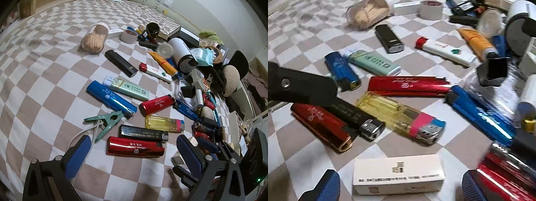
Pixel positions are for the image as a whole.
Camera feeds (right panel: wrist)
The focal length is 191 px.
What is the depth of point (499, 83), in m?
0.15
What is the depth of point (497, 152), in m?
0.12
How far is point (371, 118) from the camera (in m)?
0.15
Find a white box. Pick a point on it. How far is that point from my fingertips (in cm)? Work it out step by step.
Where the fingertips would meet: at (403, 174), depth ≈ 12.9 cm
White box: at (398, 174), depth ≈ 10.9 cm
Forward = object depth − fingertip depth = 10.9 − 12.9 = -2.0 cm
Right of the fingertips ≈ -0.3 cm
Down from the fingertips ≈ -0.6 cm
Straight-line distance = √(forward² + right² + down²) = √((-2.0)² + (-0.3)² + (-0.6)²) = 2.1 cm
